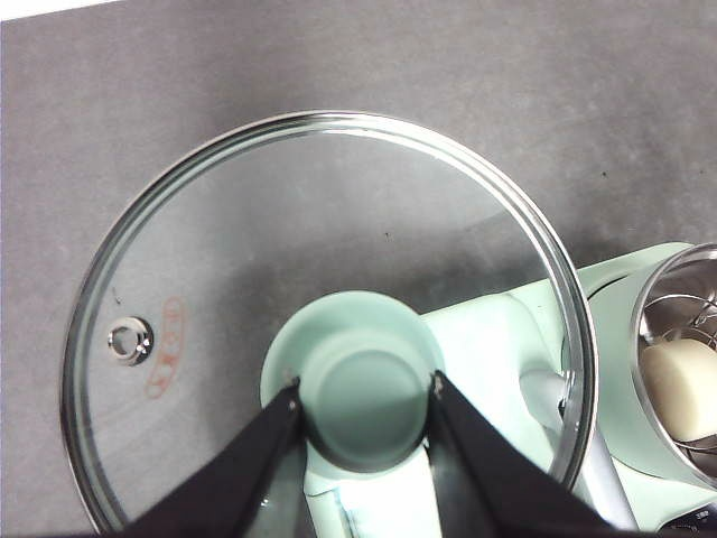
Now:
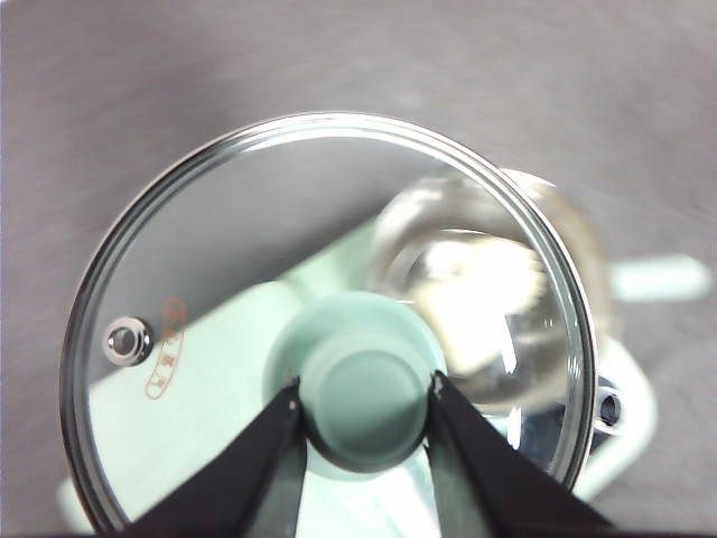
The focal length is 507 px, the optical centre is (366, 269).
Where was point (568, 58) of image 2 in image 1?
out of view
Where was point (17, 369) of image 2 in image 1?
[236, 300]
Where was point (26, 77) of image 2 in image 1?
[299, 43]
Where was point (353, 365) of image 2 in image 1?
moved
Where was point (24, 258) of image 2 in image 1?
[264, 204]
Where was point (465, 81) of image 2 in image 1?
[695, 152]
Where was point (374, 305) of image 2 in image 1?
moved
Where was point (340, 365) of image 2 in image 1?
moved
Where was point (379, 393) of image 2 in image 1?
moved
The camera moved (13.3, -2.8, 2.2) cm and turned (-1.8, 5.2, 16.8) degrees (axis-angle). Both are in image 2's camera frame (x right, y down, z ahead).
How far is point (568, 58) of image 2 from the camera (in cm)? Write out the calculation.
In image 1: out of view, so can't triangulate
Estimated depth ≈ 53.3 cm
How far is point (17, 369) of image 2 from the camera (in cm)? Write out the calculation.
In image 1: (236, 300)
Lens distortion: small
With the camera's turn undone = (236, 300) rotated by (1.8, -5.2, -16.8) degrees = (199, 329)
Parallax in x = 199 - 17 = 182 px
Pixels from centre = 199 - 366 = -167 px
Depth = (focal length * move right - pixels from centre * move ahead) / parallax = (507 * 13.3 - (-167) * 2.2) / 182 = (6743.1 - (-367.4)) / 182 = 7110.5 / 182 = 39.1 cm
